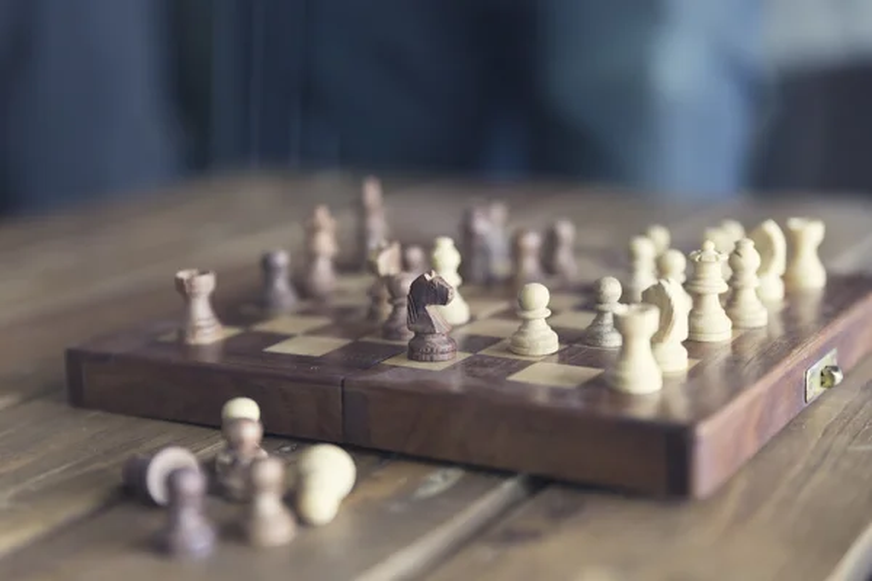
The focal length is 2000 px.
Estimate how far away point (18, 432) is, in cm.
99.5
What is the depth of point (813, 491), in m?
0.883
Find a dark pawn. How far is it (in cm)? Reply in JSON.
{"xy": [186, 517], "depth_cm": 82.4}
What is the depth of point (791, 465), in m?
0.912
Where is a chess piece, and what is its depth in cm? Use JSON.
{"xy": [708, 297], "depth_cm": 99.5}
